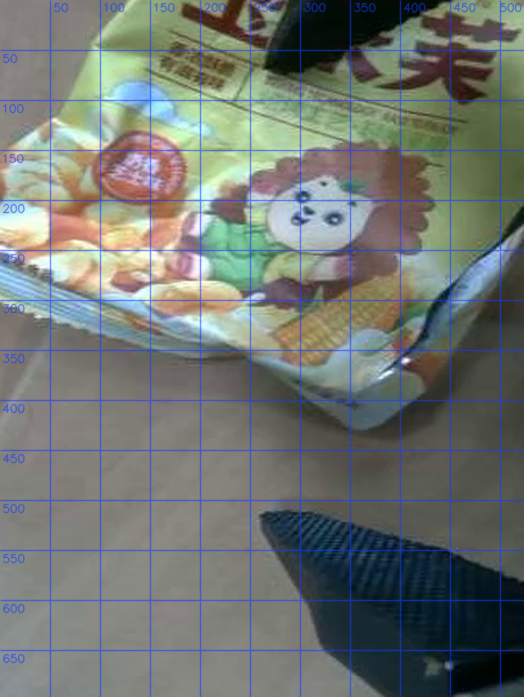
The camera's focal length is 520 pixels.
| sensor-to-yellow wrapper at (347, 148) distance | 12 centimetres |
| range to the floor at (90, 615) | 17 centimetres |
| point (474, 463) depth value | 13 centimetres |
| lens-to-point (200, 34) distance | 12 centimetres |
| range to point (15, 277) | 12 centimetres |
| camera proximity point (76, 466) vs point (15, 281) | point (15, 281) |
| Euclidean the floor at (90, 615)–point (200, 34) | 17 centimetres |
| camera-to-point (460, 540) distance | 13 centimetres |
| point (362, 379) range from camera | 11 centimetres |
